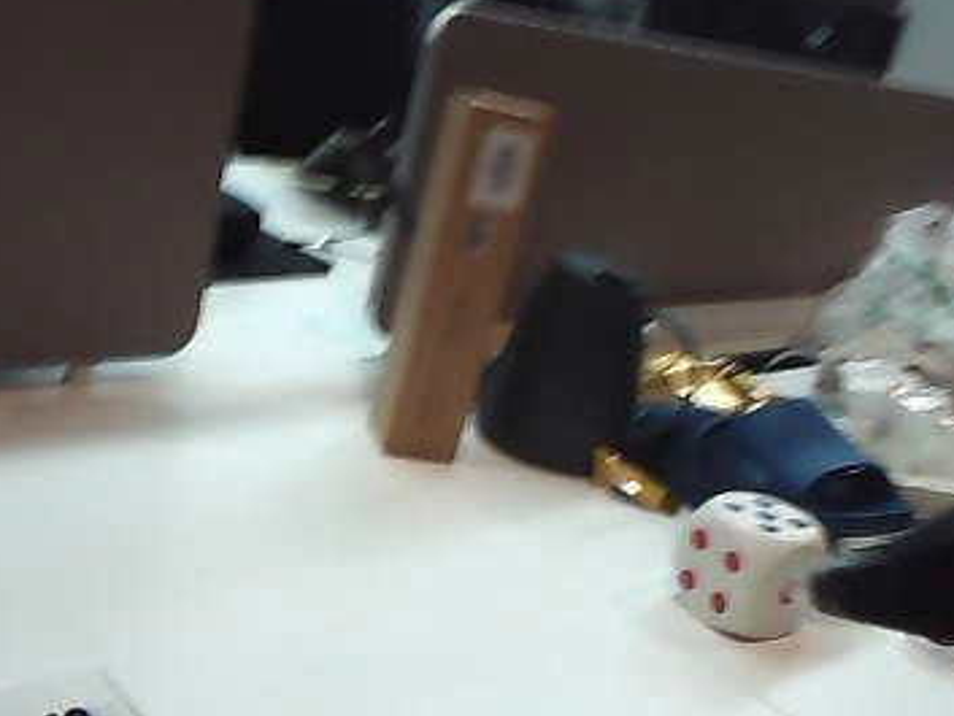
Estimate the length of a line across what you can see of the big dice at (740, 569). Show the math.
Real size ≈ 10.5 cm
Edge pixels: (717, 629), (769, 498)
Apparent size = √((769 − 717)² + (629 − 498)²) = 141 px
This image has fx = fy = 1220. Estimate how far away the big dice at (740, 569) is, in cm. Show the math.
Depth = focal length × real size / apparent size = 1220 × 10.5 / 141 = 90.9 cm
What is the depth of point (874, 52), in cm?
180.2
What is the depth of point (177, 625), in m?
0.742
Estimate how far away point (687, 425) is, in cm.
110.2
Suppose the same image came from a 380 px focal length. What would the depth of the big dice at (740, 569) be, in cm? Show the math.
Depth = focal length × real size / apparent size = 380 × 10.5 / 141 = 28.3 cm
